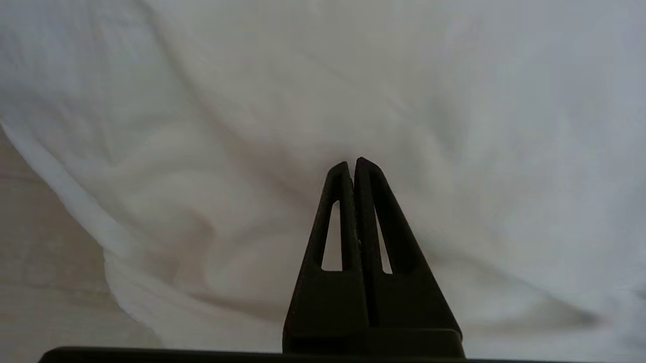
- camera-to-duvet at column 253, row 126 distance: 141 millimeters
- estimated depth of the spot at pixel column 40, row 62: 139 millimeters
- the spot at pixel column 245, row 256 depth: 158 millimeters
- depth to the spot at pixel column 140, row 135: 147 millimeters
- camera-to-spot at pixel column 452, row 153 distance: 145 millimeters
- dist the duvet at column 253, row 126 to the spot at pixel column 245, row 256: 62 millimeters
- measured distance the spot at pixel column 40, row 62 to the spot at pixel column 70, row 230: 646 millimeters
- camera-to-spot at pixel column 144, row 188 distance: 153 millimeters
